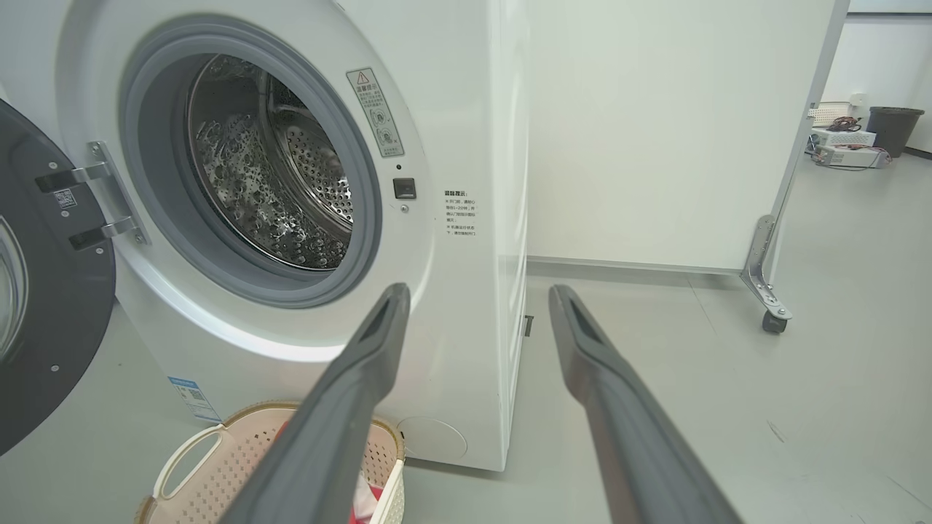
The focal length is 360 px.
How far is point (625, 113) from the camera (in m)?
0.815
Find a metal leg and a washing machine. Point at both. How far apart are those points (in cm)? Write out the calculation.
Metal leg: pixel (778, 314), depth: about 79.1 cm
Washing machine: pixel (266, 150), depth: about 75.3 cm
Gap across the image: about 119.4 cm
Depth gap = 79.1 - 75.3 = 3.8 cm
Straight-line distance = sqrt(gap across the image^2 + depth gap^2) = sqrt(119.4^2 + 3.8^2) = 119.5 cm
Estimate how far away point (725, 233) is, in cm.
88.8
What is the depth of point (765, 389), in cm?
67.4
